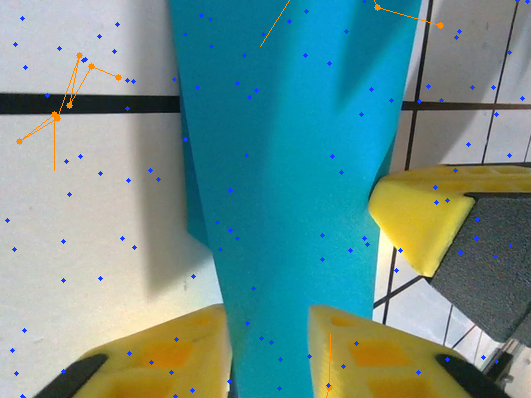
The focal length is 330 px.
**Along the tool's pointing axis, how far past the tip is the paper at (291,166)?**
About 3.2 cm along the axis.

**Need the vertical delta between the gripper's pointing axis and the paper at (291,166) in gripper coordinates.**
Go 3.5 cm up.

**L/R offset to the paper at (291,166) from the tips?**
0.7 cm right.

